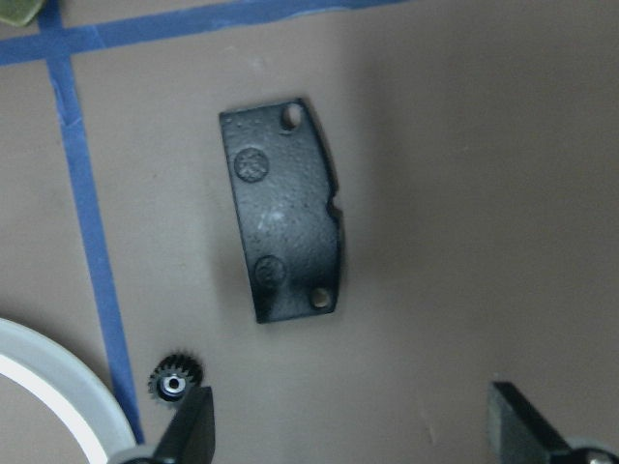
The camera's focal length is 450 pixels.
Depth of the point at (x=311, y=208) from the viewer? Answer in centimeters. 18.4
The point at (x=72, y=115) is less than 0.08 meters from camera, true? No
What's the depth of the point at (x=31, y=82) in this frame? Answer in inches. 7.3
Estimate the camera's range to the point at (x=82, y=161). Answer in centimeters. 19.1
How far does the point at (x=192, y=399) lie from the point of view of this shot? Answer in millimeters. 134
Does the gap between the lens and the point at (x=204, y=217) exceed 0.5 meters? No
